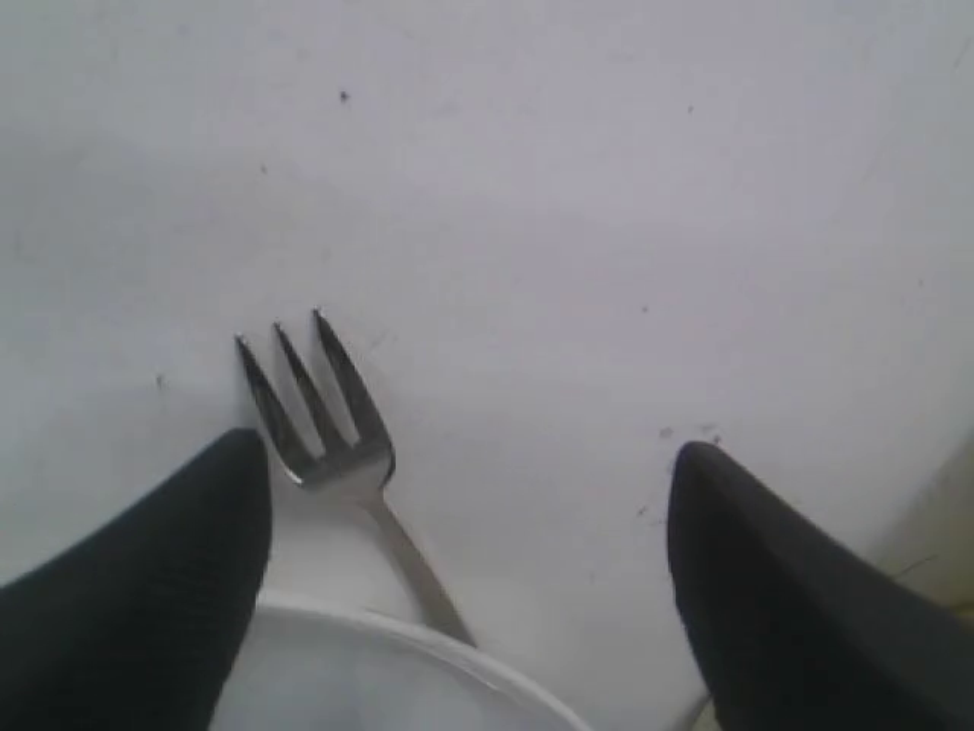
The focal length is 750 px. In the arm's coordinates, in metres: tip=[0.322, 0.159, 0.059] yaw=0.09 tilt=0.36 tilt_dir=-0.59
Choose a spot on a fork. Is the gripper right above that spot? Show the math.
Fork: at (356, 468)
Where the gripper would land: (405, 331)
Error right in the picture ≈ -0.013 m
Error up in the picture ≈ -0.034 m
Picture right, in the arm's axes = (cos(yaw), sin(yaw)) = (cos(0.09), sin(0.09)) = (0.996, 0.090)
Picture up, in the arm's axes = (-sin(yaw), cos(yaw)) = (-0.090, 0.996)
Move = error right × picture right + error up × picture up = -0.013 × (0.996, 0.090) + (-0.034) × (-0.090, 0.996) = (-0.010, -0.035) m
Goal = tip + move = (0.322, 0.159) + (-0.010, -0.035) = (0.312, 0.124) m
Length of the move = √((-0.010)² + (-0.035)²) = 0.036 m
Lined up (within 0.02 m)? 0.036 ≥ 0.02, so no
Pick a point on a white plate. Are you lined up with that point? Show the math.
White plate: at (329, 669)
Where the gripper would land: (405, 331)
Error right in the picture ≈ -0.025 m
Error up in the picture ≈ -0.102 m
Picture right, in the arm's axes = (cos(yaw), sin(yaw)) = (cos(0.09), sin(0.09)) = (0.996, 0.090)
Picture up, in the arm's axes = (-sin(yaw), cos(yaw)) = (-0.090, 0.996)
Move = error right × picture right + error up × picture up = -0.025 × (0.996, 0.090) + (-0.102) × (-0.090, 0.996) = (-0.016, -0.104) m
Goal = tip + move = (0.322, 0.159) + (-0.016, -0.104) = (0.306, 0.055) m
Length of the move = √((-0.016)² + (-0.104)²) = 0.105 m
Lined up (within 0.02 m)? 0.105 ≥ 0.02, so no
